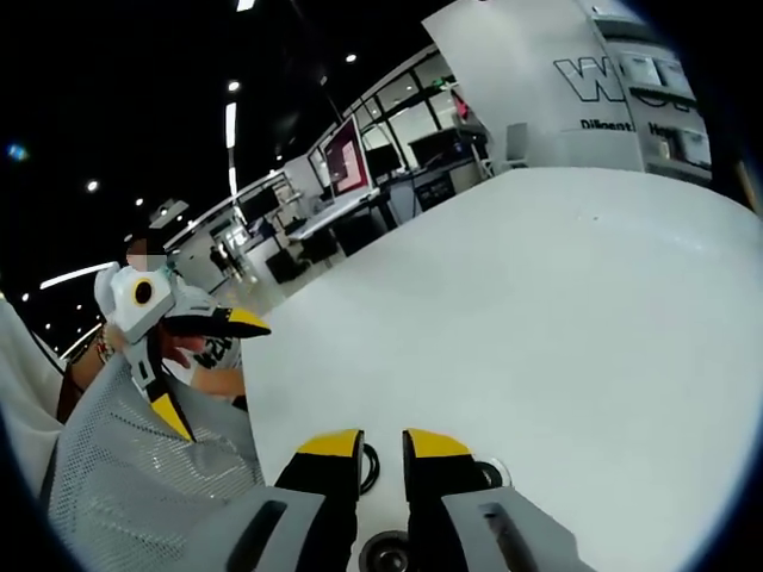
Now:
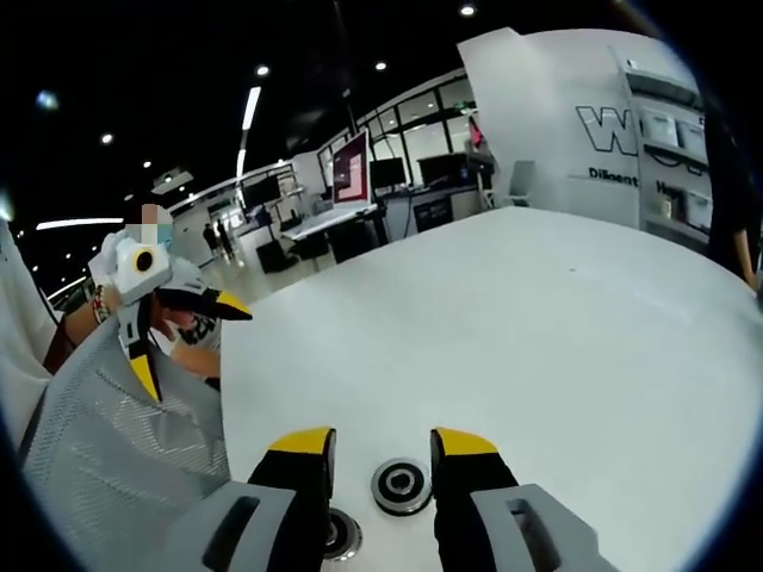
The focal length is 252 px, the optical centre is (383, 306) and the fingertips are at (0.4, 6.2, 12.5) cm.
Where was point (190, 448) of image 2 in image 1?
[228, 472]
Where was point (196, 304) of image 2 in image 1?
[207, 327]
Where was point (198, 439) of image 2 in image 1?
[235, 461]
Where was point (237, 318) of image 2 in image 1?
[255, 334]
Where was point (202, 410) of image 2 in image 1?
[233, 434]
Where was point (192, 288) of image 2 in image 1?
[200, 311]
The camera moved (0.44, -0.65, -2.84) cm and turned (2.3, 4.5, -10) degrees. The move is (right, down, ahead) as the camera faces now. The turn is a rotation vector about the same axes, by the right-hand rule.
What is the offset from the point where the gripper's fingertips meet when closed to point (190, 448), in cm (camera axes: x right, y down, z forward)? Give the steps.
In image 1: (228, 472)
Lens distortion: too large to triangulate
Estimated depth ≈ 17.6 cm
Right of the camera ≈ -20.6 cm
Down from the camera ≈ 15.2 cm
From the fingertips = (right, down, depth) - fingertips = (-20.6, 15.2, 17.6) - (0.4, 6.2, 12.5) = (-21.0, 9.0, 5.1) cm
If I closed now, would that point be between the fingertips? no
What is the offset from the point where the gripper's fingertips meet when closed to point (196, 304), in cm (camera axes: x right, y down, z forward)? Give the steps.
In image 1: (207, 327)
Lens distortion: too large to triangulate
Estimated depth ≈ 23.4 cm
Right of the camera ≈ -21.8 cm
Down from the camera ≈ -0.2 cm
From the fingertips = (right, down, depth) - fingertips = (-21.8, -0.2, 23.4) - (0.4, 6.2, 12.5) = (-22.2, -6.4, 10.9) cm
If I closed now, would that point be between the fingertips? no
